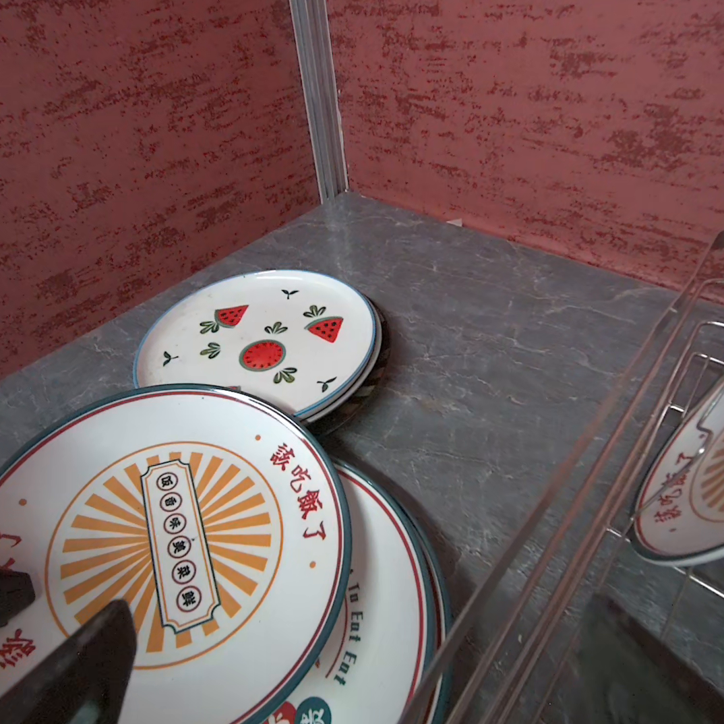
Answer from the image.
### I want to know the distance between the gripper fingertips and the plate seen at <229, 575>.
0.179 m

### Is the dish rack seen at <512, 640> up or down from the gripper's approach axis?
down

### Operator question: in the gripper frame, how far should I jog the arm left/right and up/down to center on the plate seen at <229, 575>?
left 0.064 m / down 0.121 m

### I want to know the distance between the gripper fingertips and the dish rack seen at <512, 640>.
0.195 m

